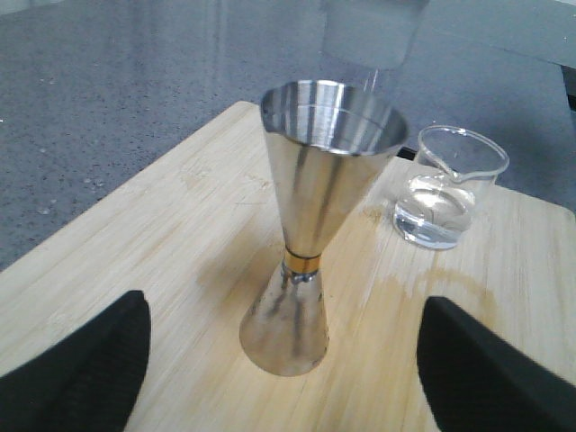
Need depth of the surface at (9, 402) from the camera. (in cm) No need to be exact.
Estimated at 6 centimetres.

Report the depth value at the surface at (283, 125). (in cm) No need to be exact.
Looks like 14 centimetres.

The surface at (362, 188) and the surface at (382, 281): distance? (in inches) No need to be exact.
They're about 5 inches apart.

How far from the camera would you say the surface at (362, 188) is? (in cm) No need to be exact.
It's 14 centimetres away.

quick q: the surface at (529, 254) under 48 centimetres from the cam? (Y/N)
Y.

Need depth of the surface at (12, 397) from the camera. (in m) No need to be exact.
It's about 0.07 metres away.

